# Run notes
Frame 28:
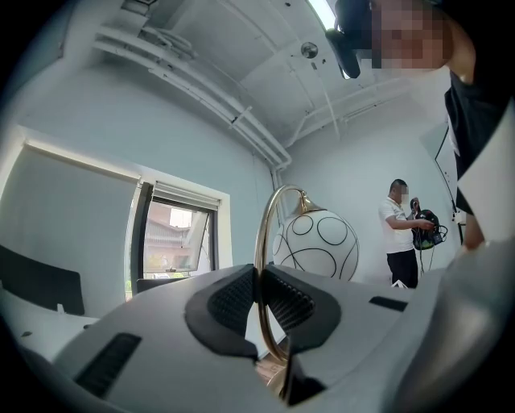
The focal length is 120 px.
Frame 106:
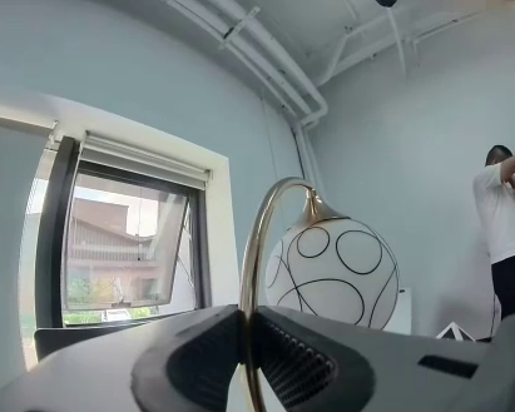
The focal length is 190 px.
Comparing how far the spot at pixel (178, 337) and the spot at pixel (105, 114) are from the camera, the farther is the spot at pixel (105, 114).
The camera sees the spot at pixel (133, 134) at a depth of 660 mm.
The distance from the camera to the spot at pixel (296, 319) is 80 mm.
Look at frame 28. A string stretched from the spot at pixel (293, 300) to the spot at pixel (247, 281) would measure 38 mm.
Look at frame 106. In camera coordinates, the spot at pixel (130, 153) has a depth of 658 mm.
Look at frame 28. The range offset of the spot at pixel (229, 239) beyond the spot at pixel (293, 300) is 750 mm.
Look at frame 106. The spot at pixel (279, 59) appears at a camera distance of 1487 mm.
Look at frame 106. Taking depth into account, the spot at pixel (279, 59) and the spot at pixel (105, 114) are 1561 mm apart.
